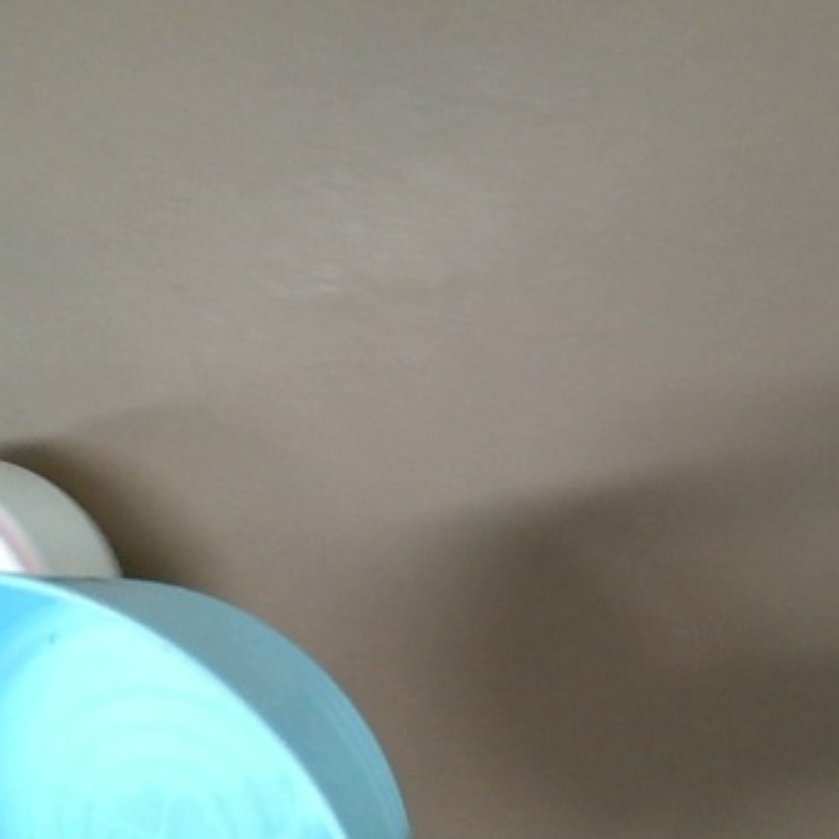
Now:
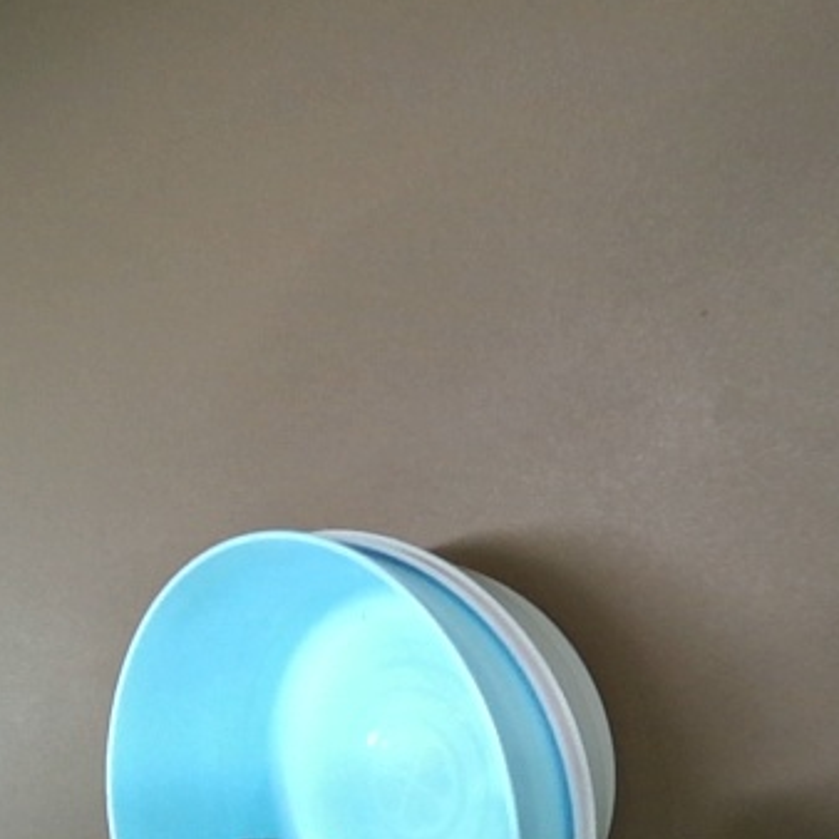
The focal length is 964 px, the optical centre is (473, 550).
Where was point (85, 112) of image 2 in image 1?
out of view
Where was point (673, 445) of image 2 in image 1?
[162, 390]
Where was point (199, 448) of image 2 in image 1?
out of view
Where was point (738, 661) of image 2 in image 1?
[206, 550]
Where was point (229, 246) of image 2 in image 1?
out of view
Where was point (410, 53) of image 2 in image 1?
out of view
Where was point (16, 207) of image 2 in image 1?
out of view
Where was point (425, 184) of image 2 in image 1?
out of view
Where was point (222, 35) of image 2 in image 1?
out of view
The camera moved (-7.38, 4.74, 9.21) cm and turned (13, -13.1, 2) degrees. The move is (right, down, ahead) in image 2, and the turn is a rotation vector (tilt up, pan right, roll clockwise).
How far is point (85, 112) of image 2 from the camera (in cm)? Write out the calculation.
Match in image 1: out of view, so can't triangulate
Depth by eye ≈ 31.2 cm
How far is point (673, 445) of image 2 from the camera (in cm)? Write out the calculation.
Match in image 1: (162, 390)
Lens distortion: small
Without the rotation = (162, 390) rotated by (-13, 13.1, -2) degrees = (394, 620)
Disparity in x = 394 - 673 = -279 px
Pixels from centre = 394 - 473 = -79 px
Depth = (focal length × move right - pixels from centre × move ahead) / disparity = (964 × (-7.38) - (-79) × 9.21) / (-279) = (-7114.32 - (-727.59)) / (-279) = -6386.73 / (-279) = 22.9 cm
